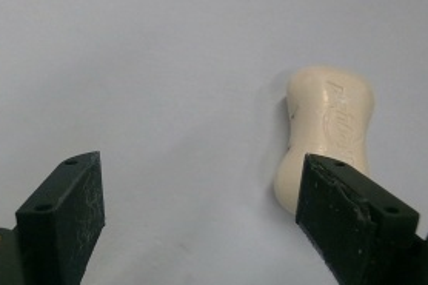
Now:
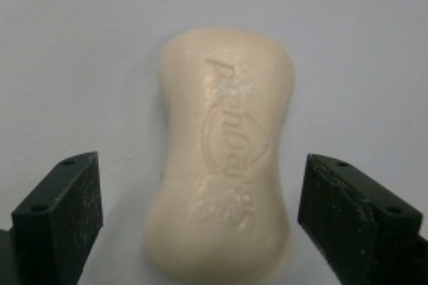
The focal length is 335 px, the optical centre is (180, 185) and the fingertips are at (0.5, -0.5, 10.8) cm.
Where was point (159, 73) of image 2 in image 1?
[288, 87]
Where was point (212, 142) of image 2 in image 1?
[329, 126]
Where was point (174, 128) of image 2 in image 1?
[302, 117]
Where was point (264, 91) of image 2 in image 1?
[360, 104]
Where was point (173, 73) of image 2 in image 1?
[302, 86]
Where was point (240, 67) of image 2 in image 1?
[347, 88]
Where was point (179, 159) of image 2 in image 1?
[306, 134]
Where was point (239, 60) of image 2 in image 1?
[346, 84]
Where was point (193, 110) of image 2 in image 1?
[317, 107]
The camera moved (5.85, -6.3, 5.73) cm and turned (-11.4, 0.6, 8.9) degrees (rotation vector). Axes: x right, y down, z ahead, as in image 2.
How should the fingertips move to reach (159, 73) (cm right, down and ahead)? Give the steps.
Match in image 1: (288, 87)
Lens distortion: small
Corrected for the turn = (288, 87) rotated by (11.4, -0.6, -8.9) degrees = (270, -8)
Parallax in x = 270 - 159 = 111 px
Pixels from centre = 270 - 180 = 90 px
Depth = (focal length * move right - pixels from centre * move ahead) / parallax = (335 * 5.85 - 90 * 5.73) / 111 = (1959.75 - 515.7) / 111 = 1444.05 / 111 = 13.0 cm
Right of the camera = (x - centre x) * depth / focal length = (159 - 180) * 13.0 / 335 = -0.8 cm
Down from the camera = (y - centre y) * depth / focal length = (73 - 185) * 13.0 / 335 = -4.3 cm
From the fingertips = (right, down, depth) - fingertips = (-0.8, -4.3, 13.0) - (0.5, -0.5, 10.8) = (-1.3, -3.8, 2.2) cm
Between the fingers? no
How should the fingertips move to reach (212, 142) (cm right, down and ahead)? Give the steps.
Match in image 1: (329, 126)
Lens distortion: small
Corrected for the turn = (329, 126) rotated by (11.4, -0.6, -8.9) degrees = (317, 30)
Parallax in y = 30 - 142 = -112 px
Pixels from centre = 30 - 185 = -155 px
Depth = (focal length * move down - pixels from centre * move ahead) / parallax = (335 * (-6.3) - (-155) * 5.73) / (-112) = (-2110.5 - (-888.15)) / (-112) = -1222.35 / (-112) = 10.9 cm
Right of the camera = (x - centre x) * depth / focal length = (212 - 180) * 10.9 / 335 = 1.0 cm
Down from the camera = (y - centre y) * depth / focal length = (142 - 185) * 10.9 / 335 = -1.4 cm
From the fingertips = (right, down, depth) - fingertips = (1.0, -1.4, 10.9) - (0.5, -0.5, 10.8) = (0.5, -0.9, 0.1) cm
Between the fingers? yes
